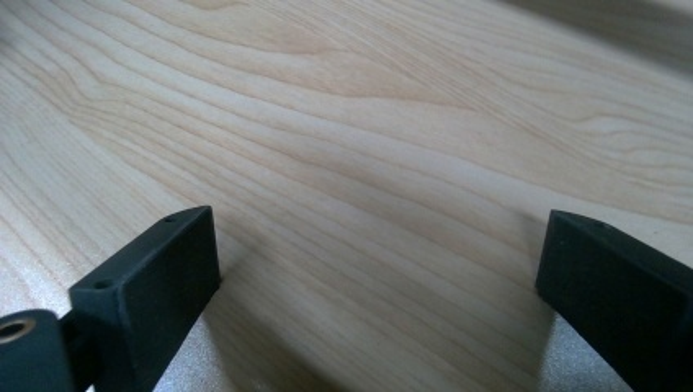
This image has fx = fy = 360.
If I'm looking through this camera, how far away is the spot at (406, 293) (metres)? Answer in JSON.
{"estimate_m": 0.092}
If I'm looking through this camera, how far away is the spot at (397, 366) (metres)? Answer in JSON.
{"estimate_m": 0.085}
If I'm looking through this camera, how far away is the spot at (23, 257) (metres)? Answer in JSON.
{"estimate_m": 0.095}
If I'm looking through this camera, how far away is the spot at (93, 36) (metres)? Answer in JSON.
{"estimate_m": 0.131}
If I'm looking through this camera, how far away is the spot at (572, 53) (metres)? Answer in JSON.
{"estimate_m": 0.136}
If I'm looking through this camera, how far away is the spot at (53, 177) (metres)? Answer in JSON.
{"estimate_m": 0.104}
